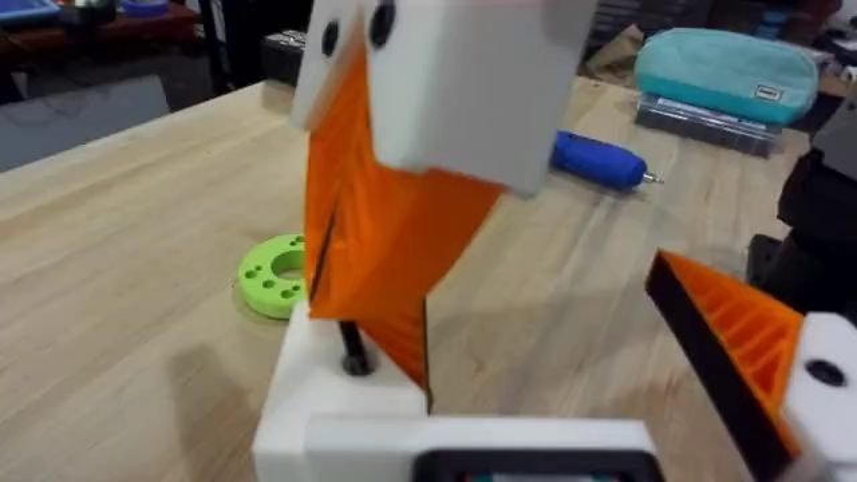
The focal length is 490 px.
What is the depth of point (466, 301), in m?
0.413
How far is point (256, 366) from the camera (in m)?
0.345
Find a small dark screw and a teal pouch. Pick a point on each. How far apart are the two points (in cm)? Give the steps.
Small dark screw: at (817, 368), depth ≈ 11.3 cm
Teal pouch: at (730, 72), depth ≈ 69.7 cm
Gap in the image plane ≈ 44.3 cm
Depth gap = 69.7 − 11.3 = 58.4 cm
Distance = √(gap in the image plane² + depth gap²) = √(44.3² + 58.4²) = 73.3 cm
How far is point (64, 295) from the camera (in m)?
0.384
